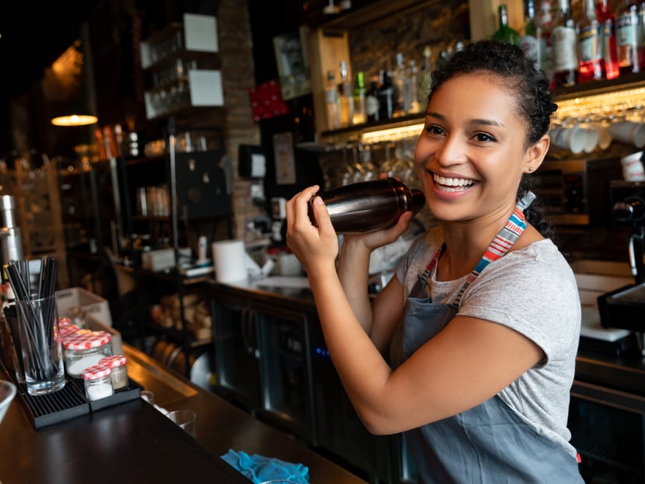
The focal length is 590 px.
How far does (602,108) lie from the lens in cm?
254

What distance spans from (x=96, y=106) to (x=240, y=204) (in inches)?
141

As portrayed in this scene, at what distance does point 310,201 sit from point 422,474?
637mm

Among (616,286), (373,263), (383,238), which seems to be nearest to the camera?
(383,238)

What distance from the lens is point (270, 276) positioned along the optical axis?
3.75m

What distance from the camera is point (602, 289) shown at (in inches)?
90.6

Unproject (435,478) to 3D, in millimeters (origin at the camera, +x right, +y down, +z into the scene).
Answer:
(232, 489, 1241)

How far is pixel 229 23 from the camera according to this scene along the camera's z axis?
4.44m

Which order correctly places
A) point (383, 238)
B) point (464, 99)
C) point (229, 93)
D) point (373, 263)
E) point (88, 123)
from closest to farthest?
point (464, 99)
point (383, 238)
point (373, 263)
point (229, 93)
point (88, 123)

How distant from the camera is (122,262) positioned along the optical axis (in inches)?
203

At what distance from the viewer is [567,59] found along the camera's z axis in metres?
2.35

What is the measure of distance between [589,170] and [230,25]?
3.04 meters

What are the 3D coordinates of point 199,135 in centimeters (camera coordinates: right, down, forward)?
(-97, -84, 461)

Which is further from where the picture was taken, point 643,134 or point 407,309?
point 643,134

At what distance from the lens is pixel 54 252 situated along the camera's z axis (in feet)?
24.7

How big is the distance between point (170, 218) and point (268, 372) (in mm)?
1685

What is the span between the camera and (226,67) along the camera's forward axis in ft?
14.5

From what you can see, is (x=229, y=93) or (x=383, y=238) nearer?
(x=383, y=238)

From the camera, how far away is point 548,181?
8.12 feet

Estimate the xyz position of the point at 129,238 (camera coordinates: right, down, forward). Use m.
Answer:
(-1.69, -0.03, 5.07)

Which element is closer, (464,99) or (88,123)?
(464,99)

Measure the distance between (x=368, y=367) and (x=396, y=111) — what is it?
228 centimetres

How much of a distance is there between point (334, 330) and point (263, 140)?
3560 millimetres
